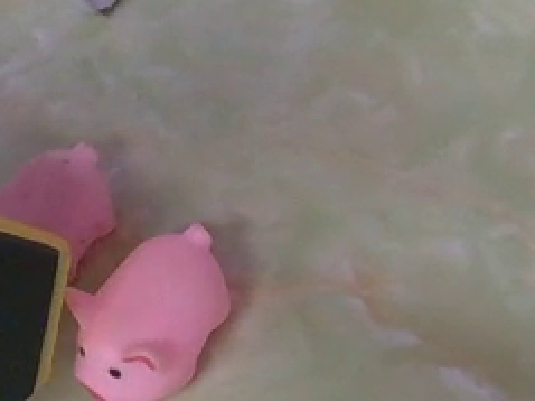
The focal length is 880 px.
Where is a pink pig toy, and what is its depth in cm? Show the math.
Location: (151, 316)
Endpoints: (77, 368), (223, 277)
Apparent span = √((223 - 77)² + (368 - 277)²) = 172 px
True span ≈ 4.2 cm
Distance = focal length · true span / apparent span = 880 · 4.2 / 172 = 21.5 cm
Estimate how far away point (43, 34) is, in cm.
30.6
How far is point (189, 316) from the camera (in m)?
0.215
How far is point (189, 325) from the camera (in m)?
0.215
